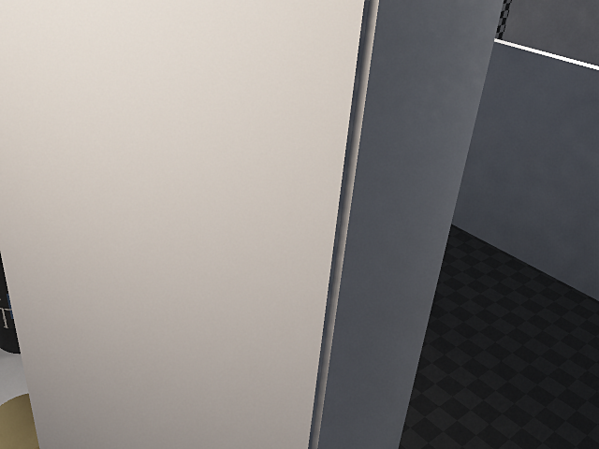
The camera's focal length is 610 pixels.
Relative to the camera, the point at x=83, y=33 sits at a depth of 26 cm.
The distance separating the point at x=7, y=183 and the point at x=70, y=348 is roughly 11 cm.
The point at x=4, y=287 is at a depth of 70 cm.
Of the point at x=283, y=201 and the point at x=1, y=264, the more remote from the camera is the point at x=1, y=264.
